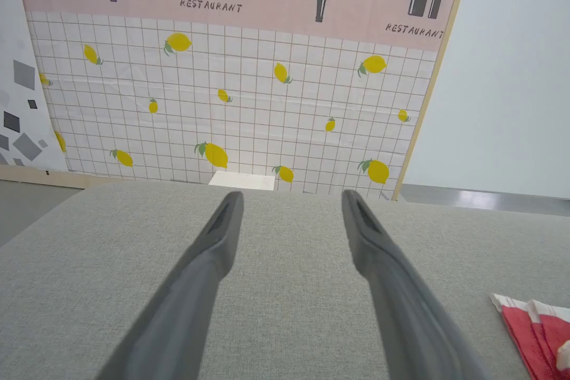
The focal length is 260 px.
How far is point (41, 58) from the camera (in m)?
0.784
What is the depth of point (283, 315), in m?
0.225
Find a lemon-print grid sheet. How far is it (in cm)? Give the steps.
Position in the image: (138, 103)
Edge pixels: (44, 91), (416, 120)
Size in pixels = √((416 − 44)² + (120 − 91)²) = 373 px
Actual size ≈ 124.3 cm
Distance = focal length × actual size / size in pixels = 260 × 124.3 / 373 = 86.6 cm
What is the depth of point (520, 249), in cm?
34.0
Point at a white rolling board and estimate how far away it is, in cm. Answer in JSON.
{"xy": [521, 132], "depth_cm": 104.2}
